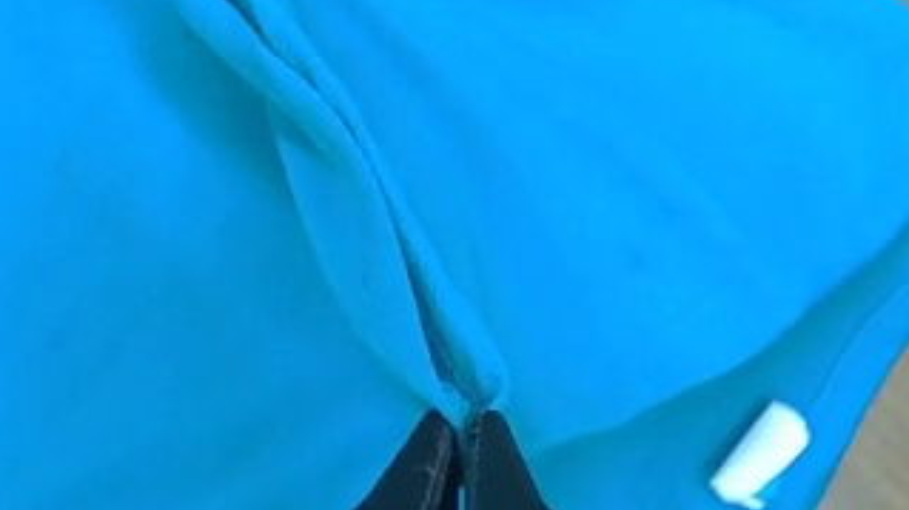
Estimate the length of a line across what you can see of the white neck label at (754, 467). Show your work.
Physical span ≈ 2.6 cm
Edges: (730, 502), (795, 412)
Span in pixels = √((795 − 730)² + (502 − 412)²) = 111 px
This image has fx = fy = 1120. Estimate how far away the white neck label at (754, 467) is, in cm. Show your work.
Distance from the camera = focal length × physical span / span in pixels = 1120 × 2.6 / 111 = 26.2 cm
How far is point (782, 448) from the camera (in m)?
0.263
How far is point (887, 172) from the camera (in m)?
0.269
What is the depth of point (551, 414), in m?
0.256
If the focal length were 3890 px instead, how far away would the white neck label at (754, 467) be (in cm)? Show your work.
Distance from the camera = focal length × physical span / span in pixels = 3890 × 2.6 / 111 = 91.1 cm
